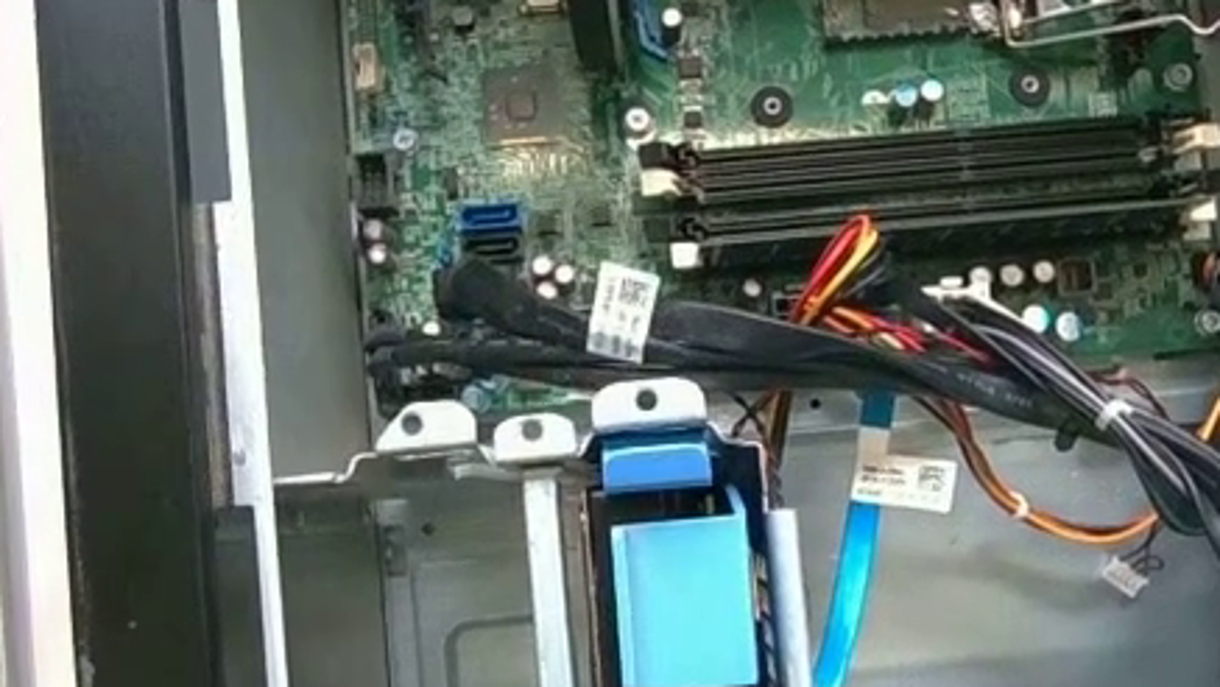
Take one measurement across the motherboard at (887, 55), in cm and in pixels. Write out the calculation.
Physical span ~ 24.1 cm
Opposite edges: (350, 55), (1193, 55)
Apparent span = 1193 - 350 = 843 px
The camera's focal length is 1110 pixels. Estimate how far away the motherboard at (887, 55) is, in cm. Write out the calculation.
Distance = focal length * physical span / apparent span = 1110 * 24.1 / 843 = 31.7 cm
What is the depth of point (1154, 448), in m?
0.24
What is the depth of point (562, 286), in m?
0.30
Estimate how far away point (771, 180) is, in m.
0.31
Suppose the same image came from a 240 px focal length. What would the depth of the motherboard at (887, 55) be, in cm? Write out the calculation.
Distance = focal length * physical span / apparent span = 240 * 24.1 / 843 = 6.9 cm
